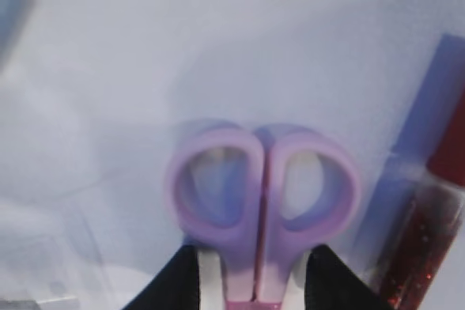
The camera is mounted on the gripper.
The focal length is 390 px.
### Alignment to the red glitter glue tube at column 443, row 214, two components please: lateral and vertical.
2.0in right and 0.9in up in the gripper frame.

### Point the gripper at the scissors at column 257, row 198: going by the camera picture, up or down?
Up.

### If I'm looking through this camera, how far away is the red glitter glue tube at column 443, row 214?
Somewhere near 4.0in.

